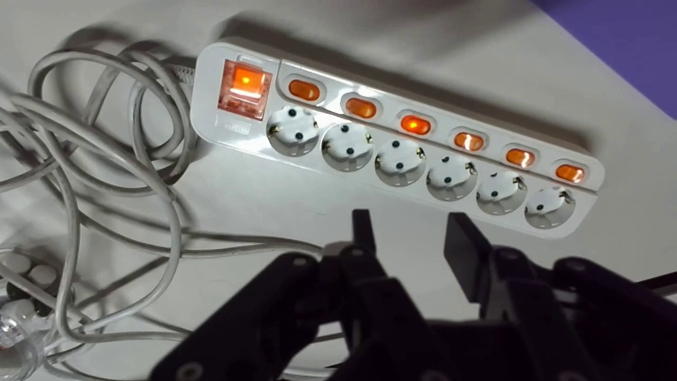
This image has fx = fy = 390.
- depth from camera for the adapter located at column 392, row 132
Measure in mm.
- 284 millimeters.
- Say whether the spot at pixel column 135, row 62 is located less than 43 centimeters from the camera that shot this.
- Yes.
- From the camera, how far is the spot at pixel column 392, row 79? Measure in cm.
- 30.2 centimeters.
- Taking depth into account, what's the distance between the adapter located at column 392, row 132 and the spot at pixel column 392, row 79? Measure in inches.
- 1.8 inches.
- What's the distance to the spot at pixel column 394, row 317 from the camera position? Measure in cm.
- 8.9 centimeters.
